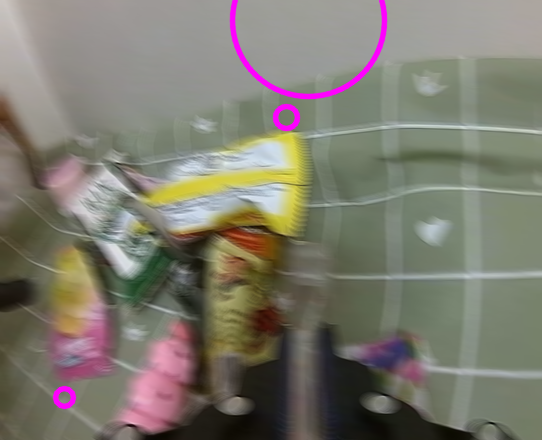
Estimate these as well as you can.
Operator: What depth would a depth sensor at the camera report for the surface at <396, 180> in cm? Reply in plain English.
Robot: Roughly 20 centimeters from the viewpoint.
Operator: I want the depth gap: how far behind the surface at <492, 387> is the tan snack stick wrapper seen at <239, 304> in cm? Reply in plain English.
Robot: The gap is 5 centimeters.
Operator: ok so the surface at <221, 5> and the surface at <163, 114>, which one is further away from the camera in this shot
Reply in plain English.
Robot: The surface at <163, 114> is deeper.
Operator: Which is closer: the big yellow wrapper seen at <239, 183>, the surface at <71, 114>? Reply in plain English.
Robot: I'd say the big yellow wrapper seen at <239, 183>.
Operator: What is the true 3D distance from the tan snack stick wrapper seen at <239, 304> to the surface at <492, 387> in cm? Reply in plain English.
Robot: Looks like 13 centimeters.
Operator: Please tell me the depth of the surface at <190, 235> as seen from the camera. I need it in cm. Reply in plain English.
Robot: I'd estimate 22 centimeters.
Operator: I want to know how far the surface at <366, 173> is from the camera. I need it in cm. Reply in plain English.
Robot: Estimated at 21 centimeters.
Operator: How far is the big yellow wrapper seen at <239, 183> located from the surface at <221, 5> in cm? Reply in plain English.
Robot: About 14 centimeters apart.
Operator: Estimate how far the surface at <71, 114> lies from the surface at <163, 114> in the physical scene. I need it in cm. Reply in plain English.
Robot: That's roughly 16 centimeters.
